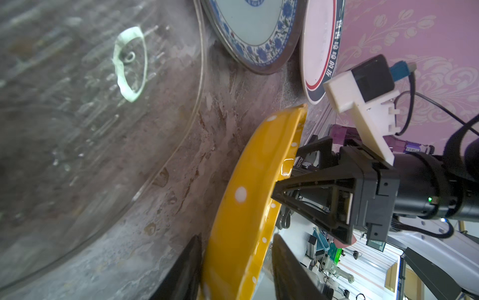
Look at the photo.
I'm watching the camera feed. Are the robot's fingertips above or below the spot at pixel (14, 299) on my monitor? above
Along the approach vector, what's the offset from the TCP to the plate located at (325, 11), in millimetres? 252
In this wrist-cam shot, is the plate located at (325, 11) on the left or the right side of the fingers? right
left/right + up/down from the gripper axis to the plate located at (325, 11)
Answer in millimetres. 133 right, then 145 up
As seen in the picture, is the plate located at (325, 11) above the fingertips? yes
